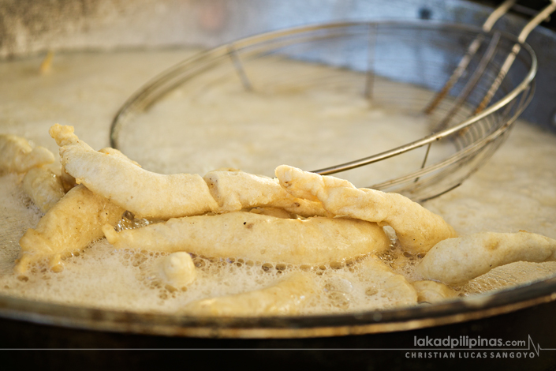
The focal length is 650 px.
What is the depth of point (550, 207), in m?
0.388
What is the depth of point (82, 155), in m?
0.300
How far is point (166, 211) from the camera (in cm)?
29.9
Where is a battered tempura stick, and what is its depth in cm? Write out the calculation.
Position in the image: (256, 237)
Edge pixels: (105, 233), (389, 242)
Size in the image = sqrt((389 - 105)^2 + (242 - 233)^2) = 284 px
True size ≈ 13.0 cm
Distance = focal length * true size / size in the image = 650 * 13.0 / 284 = 29.8 cm
